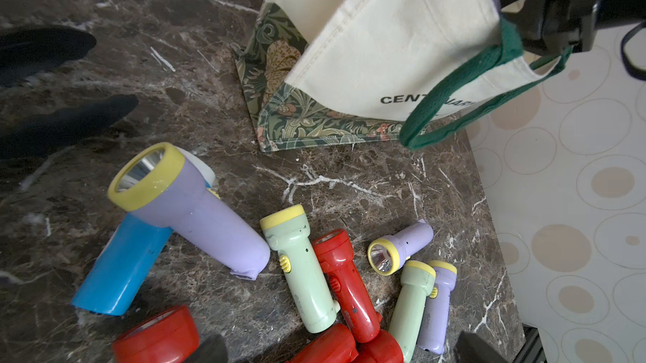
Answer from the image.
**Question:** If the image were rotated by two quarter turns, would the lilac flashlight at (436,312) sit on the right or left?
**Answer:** left

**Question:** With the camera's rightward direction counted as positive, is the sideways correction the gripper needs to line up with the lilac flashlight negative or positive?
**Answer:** positive

